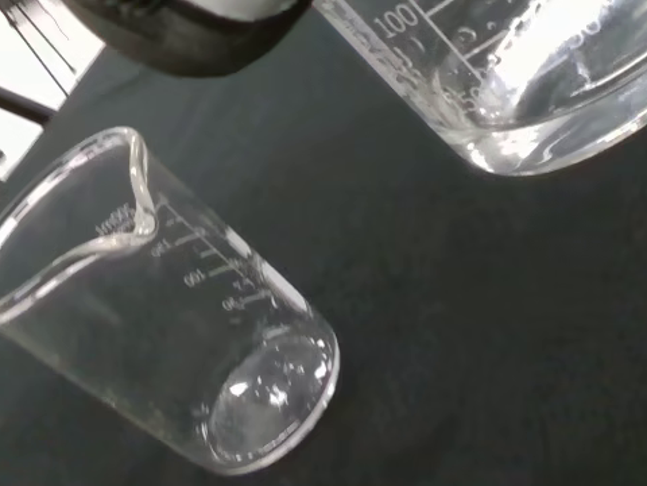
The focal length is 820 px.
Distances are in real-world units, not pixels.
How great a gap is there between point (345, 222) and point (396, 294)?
57mm

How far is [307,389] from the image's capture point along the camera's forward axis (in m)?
0.253

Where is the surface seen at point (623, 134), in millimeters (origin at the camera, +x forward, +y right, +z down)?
(249, 92, -33)

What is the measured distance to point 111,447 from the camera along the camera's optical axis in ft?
1.030

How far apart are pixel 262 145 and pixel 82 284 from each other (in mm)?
212

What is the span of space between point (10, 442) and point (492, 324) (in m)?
0.232

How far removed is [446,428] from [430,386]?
1.6 centimetres

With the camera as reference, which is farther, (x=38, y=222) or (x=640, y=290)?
(x=38, y=222)

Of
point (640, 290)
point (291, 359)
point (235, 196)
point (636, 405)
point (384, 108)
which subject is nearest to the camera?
point (636, 405)

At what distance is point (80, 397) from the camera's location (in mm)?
352

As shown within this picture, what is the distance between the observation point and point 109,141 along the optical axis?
24.6 centimetres

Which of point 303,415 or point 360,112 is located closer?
point 303,415

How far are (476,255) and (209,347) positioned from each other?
89 millimetres

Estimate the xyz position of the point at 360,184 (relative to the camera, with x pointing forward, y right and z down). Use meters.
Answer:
(0.331, 0.015, -0.024)

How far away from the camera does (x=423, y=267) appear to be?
27.3 centimetres

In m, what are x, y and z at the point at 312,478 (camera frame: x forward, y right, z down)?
(0.241, -0.003, 0.069)

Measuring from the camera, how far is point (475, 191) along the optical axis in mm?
283

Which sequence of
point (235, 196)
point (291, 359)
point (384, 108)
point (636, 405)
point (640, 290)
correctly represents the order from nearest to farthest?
point (636, 405), point (640, 290), point (291, 359), point (384, 108), point (235, 196)

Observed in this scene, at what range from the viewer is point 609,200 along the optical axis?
24.2cm

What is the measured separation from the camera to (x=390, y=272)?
28.2 centimetres

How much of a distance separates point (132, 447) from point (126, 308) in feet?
0.352

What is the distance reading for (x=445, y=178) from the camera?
299 millimetres

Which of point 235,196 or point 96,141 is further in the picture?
point 235,196
